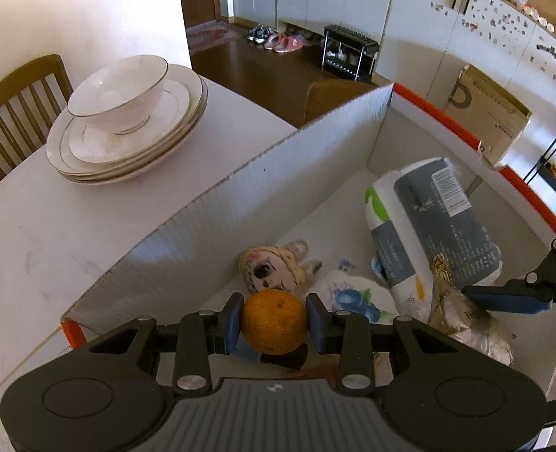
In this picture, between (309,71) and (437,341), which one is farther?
(309,71)

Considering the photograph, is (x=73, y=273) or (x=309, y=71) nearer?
(x=73, y=273)

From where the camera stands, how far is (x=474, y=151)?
0.172m

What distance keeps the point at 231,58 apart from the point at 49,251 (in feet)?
6.868

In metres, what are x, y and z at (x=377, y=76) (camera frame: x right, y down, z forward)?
(0.679, -1.021, 1.629)

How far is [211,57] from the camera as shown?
1.869 meters

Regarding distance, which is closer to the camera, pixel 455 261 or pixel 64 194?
pixel 455 261

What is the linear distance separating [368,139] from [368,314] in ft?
0.511

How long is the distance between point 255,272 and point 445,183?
14.5 cm

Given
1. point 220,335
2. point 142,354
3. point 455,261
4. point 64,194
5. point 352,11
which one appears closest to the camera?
point 142,354

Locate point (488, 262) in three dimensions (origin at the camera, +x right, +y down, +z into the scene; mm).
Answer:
(142, 24, 149)

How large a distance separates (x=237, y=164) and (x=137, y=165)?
0.337 ft

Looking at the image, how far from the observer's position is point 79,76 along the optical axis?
696 millimetres

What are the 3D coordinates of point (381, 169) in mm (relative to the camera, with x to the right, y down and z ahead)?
(106, -59, 271)

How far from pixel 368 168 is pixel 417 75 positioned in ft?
5.237

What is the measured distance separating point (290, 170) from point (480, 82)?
1.454 metres

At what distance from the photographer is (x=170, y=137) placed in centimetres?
24.5

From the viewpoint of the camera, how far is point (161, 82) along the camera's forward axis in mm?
230

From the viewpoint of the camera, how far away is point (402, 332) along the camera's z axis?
0.261 feet

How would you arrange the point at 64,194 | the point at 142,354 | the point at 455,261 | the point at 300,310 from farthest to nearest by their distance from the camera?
1. the point at 64,194
2. the point at 455,261
3. the point at 300,310
4. the point at 142,354

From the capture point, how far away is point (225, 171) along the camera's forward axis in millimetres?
279

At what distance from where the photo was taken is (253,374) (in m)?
0.181

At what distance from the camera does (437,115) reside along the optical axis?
7.20 inches
